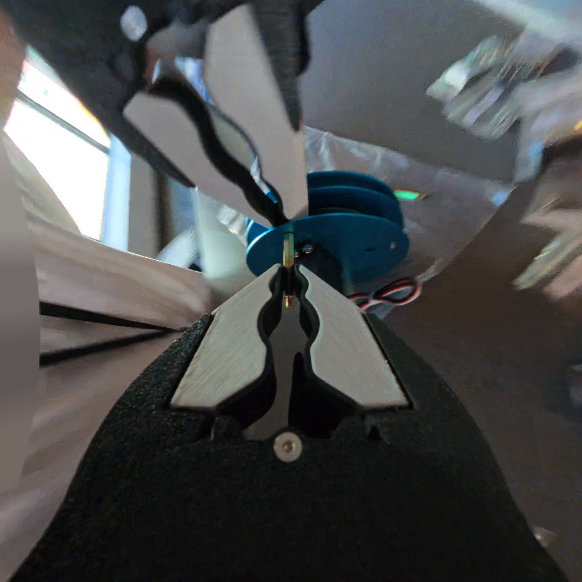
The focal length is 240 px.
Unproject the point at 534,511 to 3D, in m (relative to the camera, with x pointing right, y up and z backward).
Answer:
(0.138, -0.125, -0.138)

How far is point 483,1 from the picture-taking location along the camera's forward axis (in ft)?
0.795

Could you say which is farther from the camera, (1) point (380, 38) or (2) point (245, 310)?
(1) point (380, 38)

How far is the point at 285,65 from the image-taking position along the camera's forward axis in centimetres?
8.6

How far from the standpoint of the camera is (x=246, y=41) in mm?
82

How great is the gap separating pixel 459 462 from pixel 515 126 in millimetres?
266

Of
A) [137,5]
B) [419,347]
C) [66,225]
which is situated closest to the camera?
[137,5]

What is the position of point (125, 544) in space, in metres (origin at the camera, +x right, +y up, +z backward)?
(-0.027, -0.041, -0.040)

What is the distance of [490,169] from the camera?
0.650 ft

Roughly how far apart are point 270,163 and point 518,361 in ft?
0.639

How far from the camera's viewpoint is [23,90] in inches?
79.40

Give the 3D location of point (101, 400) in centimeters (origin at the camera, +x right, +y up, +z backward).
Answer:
(-22.3, -12.9, -28.7)

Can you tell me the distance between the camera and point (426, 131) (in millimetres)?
238

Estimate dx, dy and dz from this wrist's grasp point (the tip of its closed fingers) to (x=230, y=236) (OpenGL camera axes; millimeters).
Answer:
(-89, 66, -212)

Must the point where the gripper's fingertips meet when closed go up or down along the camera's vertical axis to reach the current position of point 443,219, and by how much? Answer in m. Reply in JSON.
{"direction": "up", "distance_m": 0.046}

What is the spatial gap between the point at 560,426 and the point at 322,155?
319 mm

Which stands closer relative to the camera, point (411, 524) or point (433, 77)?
point (411, 524)

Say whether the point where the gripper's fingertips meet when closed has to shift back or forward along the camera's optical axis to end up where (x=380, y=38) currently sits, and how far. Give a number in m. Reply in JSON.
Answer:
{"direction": "forward", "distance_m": 0.152}

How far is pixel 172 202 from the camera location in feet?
7.184

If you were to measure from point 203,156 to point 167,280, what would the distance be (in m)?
0.350

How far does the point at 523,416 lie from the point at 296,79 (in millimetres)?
219

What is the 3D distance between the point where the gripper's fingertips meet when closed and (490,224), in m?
0.163

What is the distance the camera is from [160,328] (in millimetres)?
369

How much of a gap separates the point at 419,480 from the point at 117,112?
0.517 ft

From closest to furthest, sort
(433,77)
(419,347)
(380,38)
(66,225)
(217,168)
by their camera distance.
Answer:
(217,168) < (419,347) < (433,77) < (380,38) < (66,225)

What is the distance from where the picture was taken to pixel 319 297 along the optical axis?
0.341 feet

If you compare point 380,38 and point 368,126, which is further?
point 380,38
